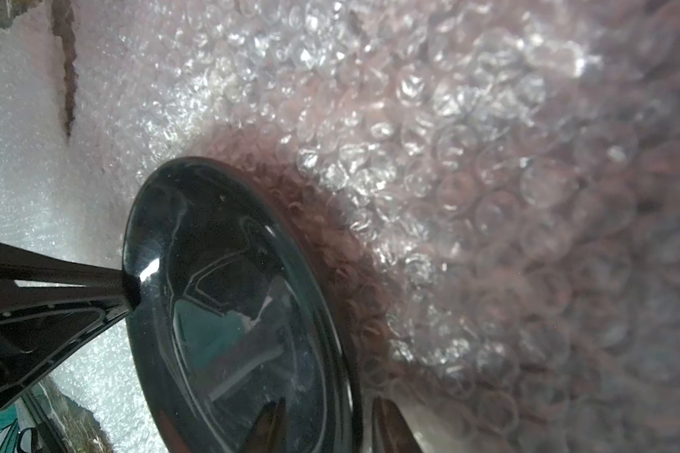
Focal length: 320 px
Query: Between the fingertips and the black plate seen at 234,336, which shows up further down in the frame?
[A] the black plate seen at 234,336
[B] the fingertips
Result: [B] the fingertips
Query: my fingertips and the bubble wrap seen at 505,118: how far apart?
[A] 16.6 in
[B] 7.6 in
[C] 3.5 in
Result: [C] 3.5 in
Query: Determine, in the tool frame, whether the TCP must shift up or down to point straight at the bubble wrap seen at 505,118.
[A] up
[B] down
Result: [A] up
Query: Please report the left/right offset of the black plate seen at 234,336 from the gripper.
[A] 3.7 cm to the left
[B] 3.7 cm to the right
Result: [A] 3.7 cm to the left
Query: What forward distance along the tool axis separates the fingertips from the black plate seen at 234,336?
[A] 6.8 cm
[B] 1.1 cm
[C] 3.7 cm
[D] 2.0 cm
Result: [C] 3.7 cm
